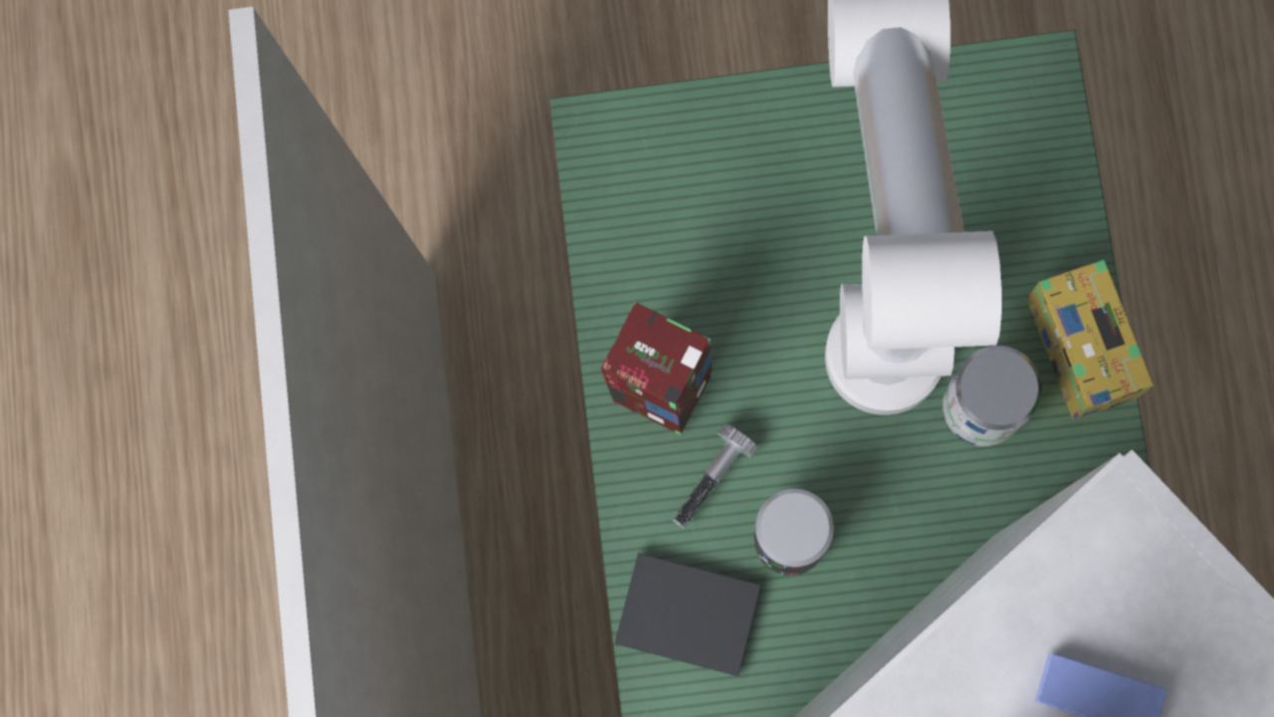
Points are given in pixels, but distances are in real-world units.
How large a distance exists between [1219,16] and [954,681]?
5.301 feet

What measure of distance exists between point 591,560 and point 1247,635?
4.443 ft

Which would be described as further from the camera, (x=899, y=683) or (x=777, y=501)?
(x=777, y=501)

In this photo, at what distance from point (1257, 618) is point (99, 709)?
5.512 ft

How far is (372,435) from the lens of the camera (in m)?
1.868

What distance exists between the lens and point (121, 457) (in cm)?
248.8

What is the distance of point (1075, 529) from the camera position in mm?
1168

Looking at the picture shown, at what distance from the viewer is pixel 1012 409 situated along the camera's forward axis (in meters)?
1.651

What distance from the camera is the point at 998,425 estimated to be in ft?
5.411

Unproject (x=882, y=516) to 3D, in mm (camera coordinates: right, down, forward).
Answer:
(223, 143, 1749)

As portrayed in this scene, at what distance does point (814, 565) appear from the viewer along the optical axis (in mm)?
1699

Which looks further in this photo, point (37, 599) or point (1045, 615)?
point (37, 599)

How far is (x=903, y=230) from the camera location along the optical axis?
54.00 inches

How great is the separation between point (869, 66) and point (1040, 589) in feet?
1.593

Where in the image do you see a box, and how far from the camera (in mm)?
(1089, 340), 1692 mm

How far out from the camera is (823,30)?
100.21 inches

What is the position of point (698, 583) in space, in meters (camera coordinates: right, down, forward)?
(0.055, 0.201, 1.727)
